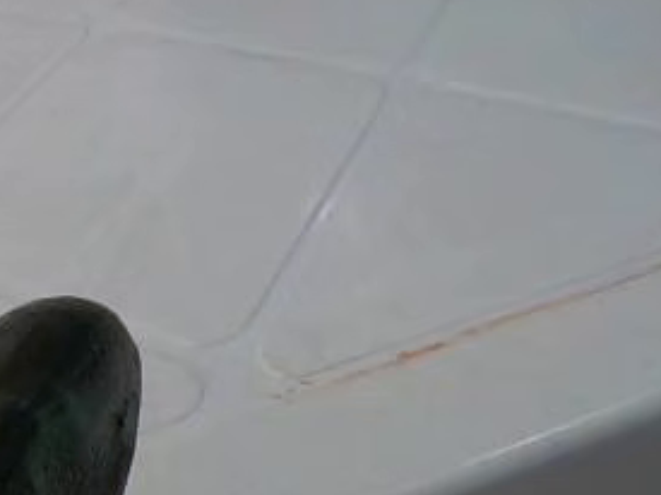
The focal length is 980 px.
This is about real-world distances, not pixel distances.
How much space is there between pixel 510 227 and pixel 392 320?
0.122ft

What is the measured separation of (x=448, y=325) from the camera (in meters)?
0.190

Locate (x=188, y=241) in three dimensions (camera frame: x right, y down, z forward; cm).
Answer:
(-3.3, -0.1, 22.5)

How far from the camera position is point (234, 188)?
0.238 meters

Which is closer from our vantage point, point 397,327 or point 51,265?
point 397,327

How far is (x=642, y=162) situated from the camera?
0.726ft

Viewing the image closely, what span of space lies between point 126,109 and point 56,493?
21.2cm

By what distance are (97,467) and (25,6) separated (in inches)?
11.44

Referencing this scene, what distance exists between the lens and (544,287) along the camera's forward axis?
0.194 metres

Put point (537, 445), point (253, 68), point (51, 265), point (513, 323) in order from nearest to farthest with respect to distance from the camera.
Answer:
point (537, 445) → point (513, 323) → point (51, 265) → point (253, 68)

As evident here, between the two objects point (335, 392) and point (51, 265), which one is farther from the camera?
point (51, 265)

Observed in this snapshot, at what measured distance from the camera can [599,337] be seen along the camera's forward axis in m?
0.181

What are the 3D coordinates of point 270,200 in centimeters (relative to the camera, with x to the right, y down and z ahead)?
(-1.5, -1.1, 23.1)

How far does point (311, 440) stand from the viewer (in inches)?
6.79

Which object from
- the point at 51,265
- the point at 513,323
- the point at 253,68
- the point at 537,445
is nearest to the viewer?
the point at 537,445

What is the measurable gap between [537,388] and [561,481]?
0.057 feet

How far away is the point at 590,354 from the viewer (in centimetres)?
17.8

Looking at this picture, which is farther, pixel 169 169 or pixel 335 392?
pixel 169 169

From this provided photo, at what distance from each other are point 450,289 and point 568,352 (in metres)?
0.029

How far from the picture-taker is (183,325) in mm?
202

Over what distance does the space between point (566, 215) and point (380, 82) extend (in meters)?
0.077

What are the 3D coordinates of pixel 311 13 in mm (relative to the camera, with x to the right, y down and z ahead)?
(-6, -73, 306)

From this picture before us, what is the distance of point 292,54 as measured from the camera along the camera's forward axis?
287 mm
